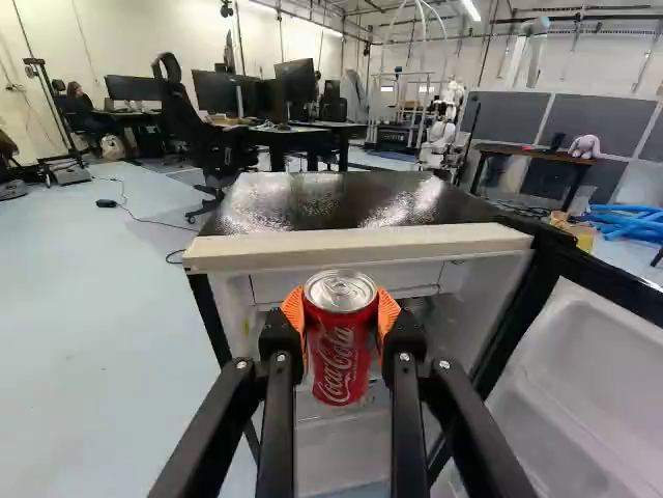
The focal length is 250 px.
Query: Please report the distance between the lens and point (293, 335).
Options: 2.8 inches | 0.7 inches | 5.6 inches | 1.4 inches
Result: 5.6 inches
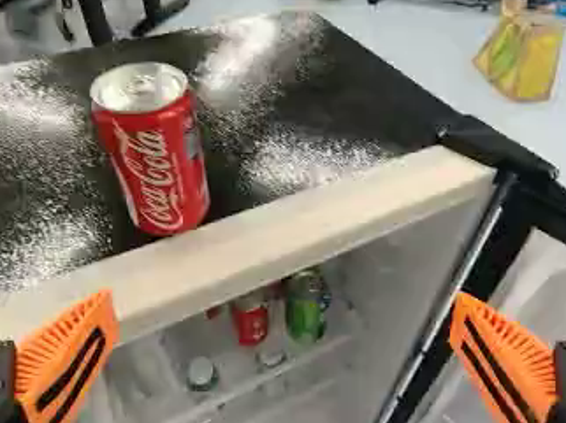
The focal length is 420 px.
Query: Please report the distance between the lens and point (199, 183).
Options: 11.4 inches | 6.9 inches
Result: 11.4 inches
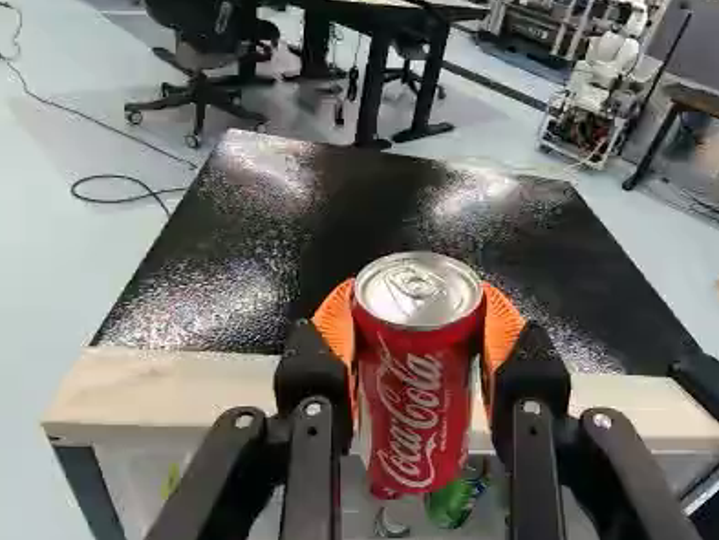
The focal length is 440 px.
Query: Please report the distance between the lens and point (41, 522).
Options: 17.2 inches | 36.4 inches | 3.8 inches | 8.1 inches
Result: 36.4 inches
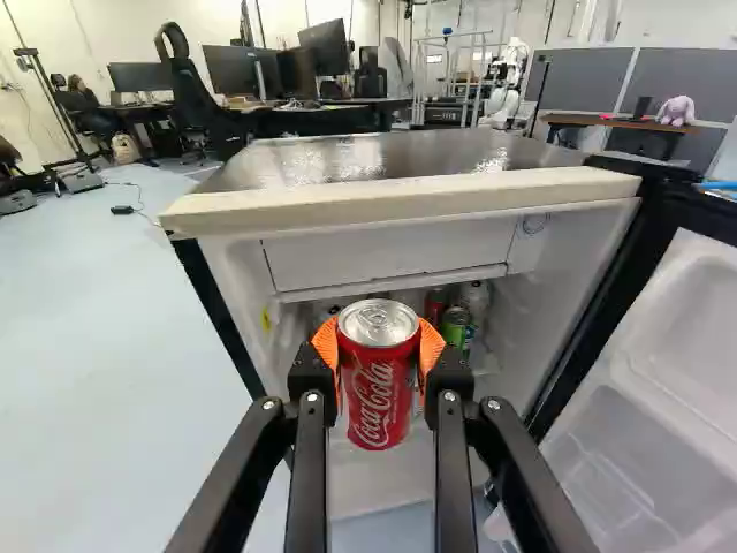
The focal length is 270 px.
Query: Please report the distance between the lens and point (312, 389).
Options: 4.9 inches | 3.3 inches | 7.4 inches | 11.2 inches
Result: 4.9 inches
